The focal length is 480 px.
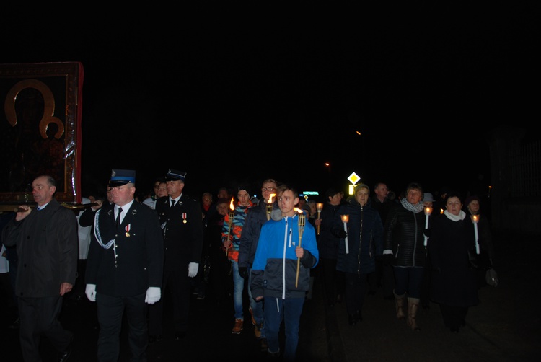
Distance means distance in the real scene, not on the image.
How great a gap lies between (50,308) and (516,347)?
17.3 feet

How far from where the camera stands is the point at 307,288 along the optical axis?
500 centimetres

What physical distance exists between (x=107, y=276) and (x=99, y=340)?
0.61 m

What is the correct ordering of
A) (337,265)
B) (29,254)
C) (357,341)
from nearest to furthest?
(29,254), (357,341), (337,265)

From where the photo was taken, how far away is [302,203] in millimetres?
11195

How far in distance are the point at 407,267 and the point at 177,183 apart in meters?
3.50

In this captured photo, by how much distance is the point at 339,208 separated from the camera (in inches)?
299

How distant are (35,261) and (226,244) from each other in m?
2.89

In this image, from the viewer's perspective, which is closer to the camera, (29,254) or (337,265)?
(29,254)

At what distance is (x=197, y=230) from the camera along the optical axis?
6.63 meters

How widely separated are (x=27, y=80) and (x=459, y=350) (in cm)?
644

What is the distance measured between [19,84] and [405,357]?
5940 mm

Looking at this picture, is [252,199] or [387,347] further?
[252,199]

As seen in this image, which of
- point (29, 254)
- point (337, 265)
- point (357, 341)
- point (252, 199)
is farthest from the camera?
point (252, 199)

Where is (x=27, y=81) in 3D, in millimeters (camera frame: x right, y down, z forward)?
(-3237, -1329, 6391)

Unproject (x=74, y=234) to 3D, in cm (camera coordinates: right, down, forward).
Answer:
(-211, 58, 518)

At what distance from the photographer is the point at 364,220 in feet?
23.9

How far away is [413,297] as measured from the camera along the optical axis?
22.1 ft

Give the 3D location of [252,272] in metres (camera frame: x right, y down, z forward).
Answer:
(-0.19, 0.97, 5.11)

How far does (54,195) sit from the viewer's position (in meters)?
6.43

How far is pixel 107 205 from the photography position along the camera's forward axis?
5.07 metres

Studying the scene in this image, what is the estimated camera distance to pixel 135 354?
15.9 feet

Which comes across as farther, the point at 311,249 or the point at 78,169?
the point at 78,169
